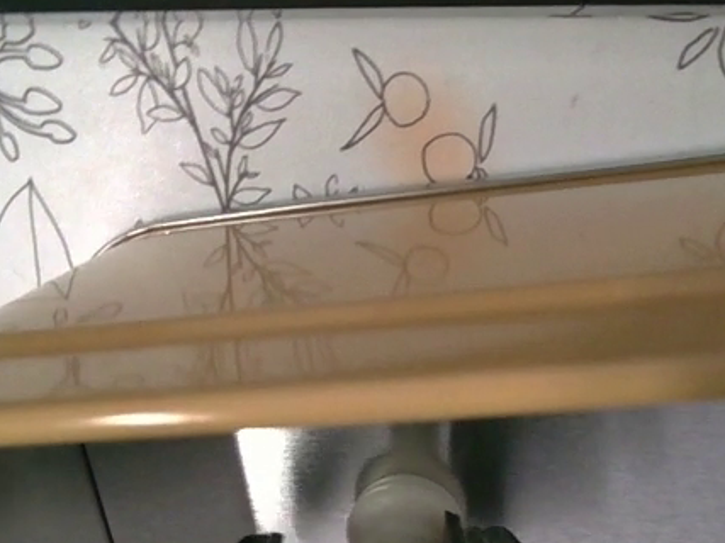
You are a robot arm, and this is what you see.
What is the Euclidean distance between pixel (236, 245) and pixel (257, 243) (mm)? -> Roughly 3 millimetres
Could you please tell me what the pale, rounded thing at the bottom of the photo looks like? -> It's a smooth, cream-coloured object with a rounded bulge and a narrower part above it, but I can't tell exactly what it is.
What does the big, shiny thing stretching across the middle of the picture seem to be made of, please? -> Gold-coloured metal, it seems
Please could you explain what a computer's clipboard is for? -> It temporarily holds text or other data that you've copied or cut so you can paste it elsewhere.
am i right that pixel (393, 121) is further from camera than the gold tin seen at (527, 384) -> Yes
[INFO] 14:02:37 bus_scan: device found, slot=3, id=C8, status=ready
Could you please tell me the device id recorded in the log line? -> The id is C8.
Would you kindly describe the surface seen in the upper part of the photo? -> It's a white surface printed with dark line drawings of leafy sprigs and round fruits or berries.
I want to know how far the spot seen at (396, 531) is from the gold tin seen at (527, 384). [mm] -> Roughly 63 millimetres
